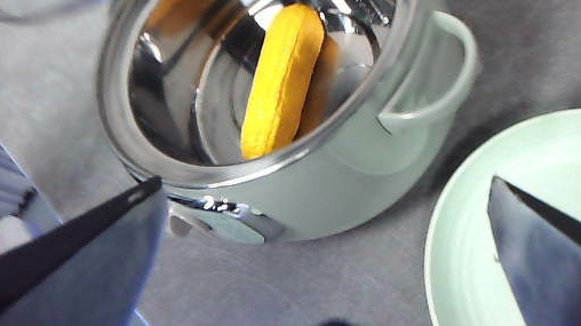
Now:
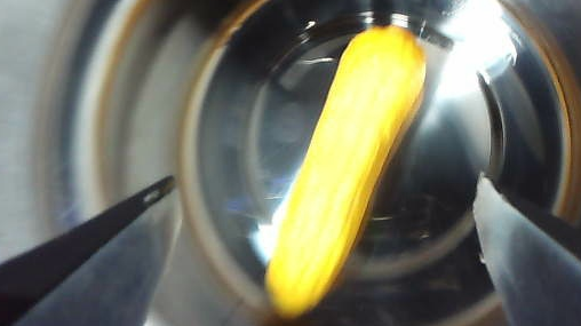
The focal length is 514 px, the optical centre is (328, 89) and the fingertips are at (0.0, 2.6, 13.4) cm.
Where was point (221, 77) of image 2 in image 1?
[218, 62]
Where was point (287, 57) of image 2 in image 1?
[252, 51]
